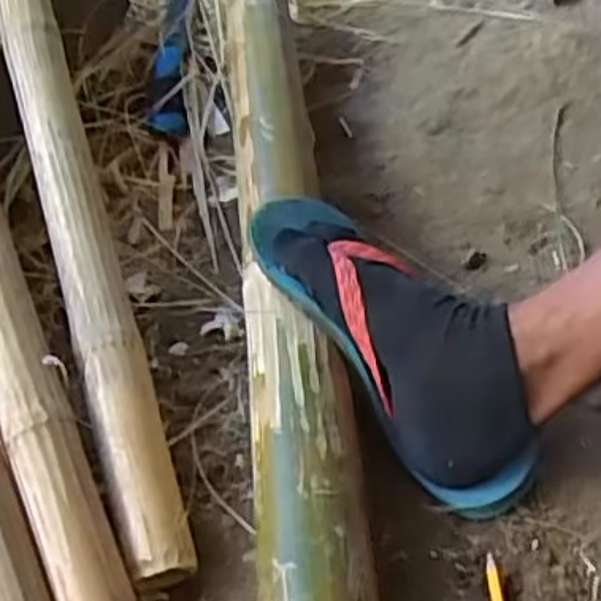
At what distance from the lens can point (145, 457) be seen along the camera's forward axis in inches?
24.27

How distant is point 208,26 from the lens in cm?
106.4

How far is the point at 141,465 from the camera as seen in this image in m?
0.610

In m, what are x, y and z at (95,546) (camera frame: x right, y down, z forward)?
(-0.128, 0.154, 0.567)

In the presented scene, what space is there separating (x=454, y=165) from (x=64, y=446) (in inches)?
18.94

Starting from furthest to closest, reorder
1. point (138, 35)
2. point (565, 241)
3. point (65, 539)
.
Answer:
point (138, 35) → point (565, 241) → point (65, 539)

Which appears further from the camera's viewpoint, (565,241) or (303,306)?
(565,241)

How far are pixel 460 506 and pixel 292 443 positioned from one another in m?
0.124

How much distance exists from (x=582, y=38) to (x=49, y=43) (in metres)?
0.584

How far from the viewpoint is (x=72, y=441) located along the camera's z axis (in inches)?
23.93

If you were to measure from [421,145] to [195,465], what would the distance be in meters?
0.417

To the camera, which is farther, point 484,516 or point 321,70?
point 321,70

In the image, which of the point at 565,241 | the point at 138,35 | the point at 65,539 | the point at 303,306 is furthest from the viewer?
the point at 138,35

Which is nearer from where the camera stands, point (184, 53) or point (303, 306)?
point (303, 306)

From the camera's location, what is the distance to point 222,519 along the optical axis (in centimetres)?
63.4

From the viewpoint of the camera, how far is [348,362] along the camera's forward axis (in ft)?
2.112

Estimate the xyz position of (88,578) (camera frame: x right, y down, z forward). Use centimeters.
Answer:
(-12.9, 16.9, 55.2)

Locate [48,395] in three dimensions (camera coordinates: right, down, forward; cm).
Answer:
(-17.2, 6.5, 61.7)

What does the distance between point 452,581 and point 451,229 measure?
1.150ft

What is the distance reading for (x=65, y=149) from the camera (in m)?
0.752

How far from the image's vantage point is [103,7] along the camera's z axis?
3.206ft

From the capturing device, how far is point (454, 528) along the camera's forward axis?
2.012 feet

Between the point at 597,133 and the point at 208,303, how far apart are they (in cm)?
46.1
